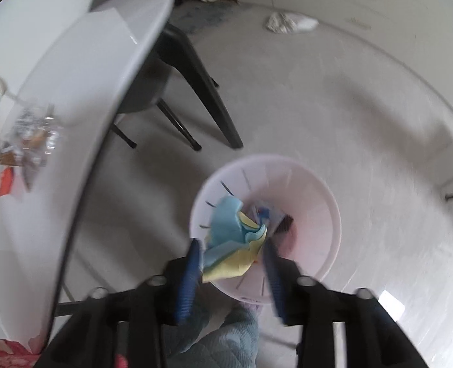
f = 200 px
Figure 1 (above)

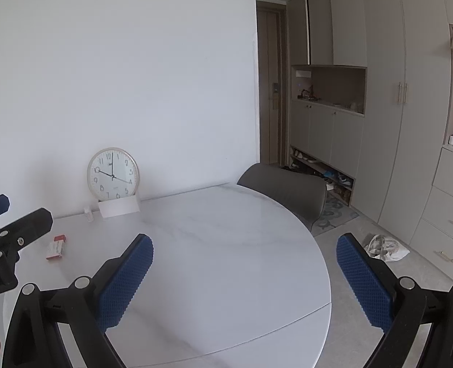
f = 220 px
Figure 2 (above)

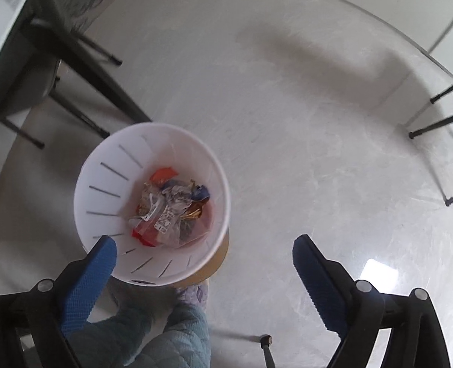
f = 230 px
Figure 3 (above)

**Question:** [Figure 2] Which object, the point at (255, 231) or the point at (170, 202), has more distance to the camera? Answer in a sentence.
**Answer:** The point at (170, 202) is farther.

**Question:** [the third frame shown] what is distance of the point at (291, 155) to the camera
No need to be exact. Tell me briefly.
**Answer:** Maybe 34 in.

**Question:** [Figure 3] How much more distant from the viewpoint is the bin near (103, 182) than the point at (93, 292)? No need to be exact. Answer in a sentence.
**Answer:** The gap is 12 in.

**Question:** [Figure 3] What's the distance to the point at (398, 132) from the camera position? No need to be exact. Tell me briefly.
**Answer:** About 35 in from the camera.

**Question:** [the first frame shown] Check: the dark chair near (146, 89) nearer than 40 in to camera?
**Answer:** Yes.

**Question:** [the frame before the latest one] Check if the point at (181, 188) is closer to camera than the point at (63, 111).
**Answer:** No.

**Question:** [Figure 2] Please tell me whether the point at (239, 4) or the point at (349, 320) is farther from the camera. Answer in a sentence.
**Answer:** The point at (349, 320) is further away.

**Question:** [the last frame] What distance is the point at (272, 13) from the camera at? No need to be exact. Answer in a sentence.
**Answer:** I'd estimate 40 in.

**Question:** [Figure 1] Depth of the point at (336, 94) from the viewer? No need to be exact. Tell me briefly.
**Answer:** 36 in, roughly.

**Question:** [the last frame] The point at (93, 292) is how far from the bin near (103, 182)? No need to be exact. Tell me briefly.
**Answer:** About 14 in.

